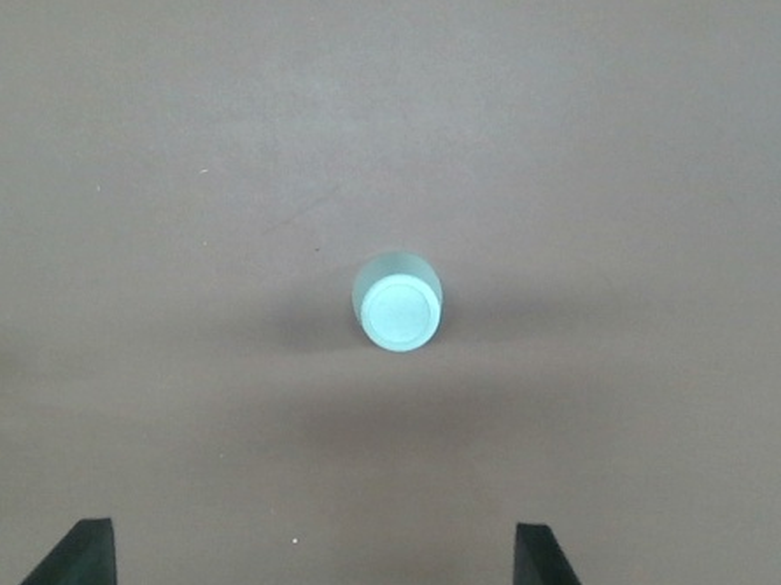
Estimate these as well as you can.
Where does the light blue cup near [400, 298] sit laterally compared with the fingertips? 1.5 inches to the right
Would you say the end effector should go up or down, in its camera view, to point directly at the light blue cup near [400, 298]? up
What is the projected distance from the fingertips to the light blue cup near [400, 298] along the approach direction? about 12.7 inches
